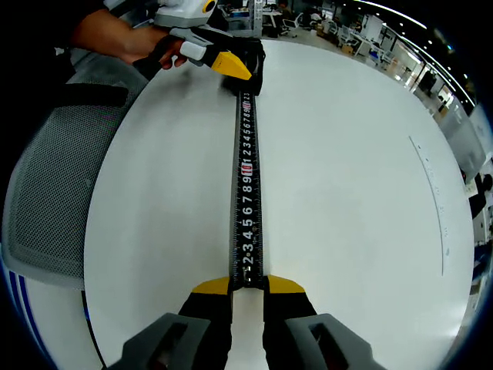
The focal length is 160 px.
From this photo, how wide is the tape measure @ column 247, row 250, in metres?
0.023 m, roughly.

